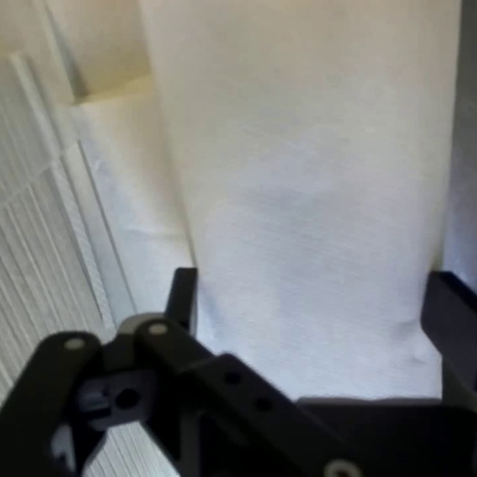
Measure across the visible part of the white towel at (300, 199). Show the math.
Actual size ≈ 7.8 cm
Opposite edges: (184, 199), (445, 199)
Size in the image = 445 - 184 = 261 px
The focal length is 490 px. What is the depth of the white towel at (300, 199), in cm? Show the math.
Distance from the camera = focal length × actual size / size in the image = 490 × 7.8 / 261 = 14.6 cm
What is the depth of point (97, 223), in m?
0.170
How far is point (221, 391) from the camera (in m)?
0.088
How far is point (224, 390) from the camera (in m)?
0.089
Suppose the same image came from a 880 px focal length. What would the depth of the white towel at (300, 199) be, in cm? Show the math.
Distance from the camera = focal length × actual size / size in the image = 880 × 7.8 / 261 = 26.3 cm
